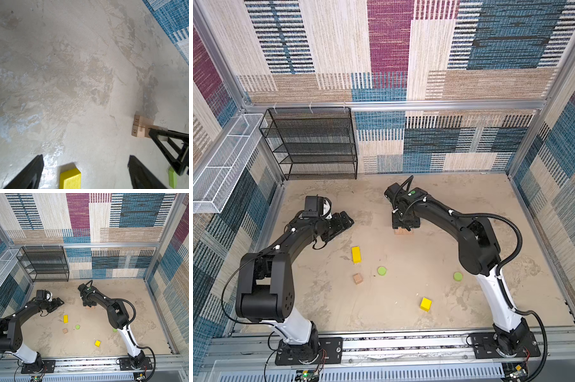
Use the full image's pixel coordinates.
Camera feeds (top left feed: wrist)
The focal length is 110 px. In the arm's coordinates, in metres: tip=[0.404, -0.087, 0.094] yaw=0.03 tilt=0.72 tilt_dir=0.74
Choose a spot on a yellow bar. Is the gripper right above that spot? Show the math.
Yellow bar: at (71, 178)
Going straight down, the gripper lands at: (55, 126)
Offset right in the image: about 0.018 m
Offset up in the image: about -0.073 m
Image right, in the arm's axes = (cos(yaw), sin(yaw)) = (cos(0.03), sin(0.03)) = (1.000, 0.030)
Image up, in the arm's axes = (-sin(yaw), cos(yaw)) = (-0.030, 1.000)
Move = offset right * image right + offset up * image up = 0.018 * (1.000, 0.030) + (-0.073) * (-0.030, 1.000) = (0.020, -0.072) m
Target = tip + move = (0.404, -0.087) + (0.020, -0.072) = (0.424, -0.159) m
Length of the move = sqrt(0.020^2 + (-0.072)^2) = 0.075 m
Lined up (within 0.02 m)? 0.075 >= 0.02, so no
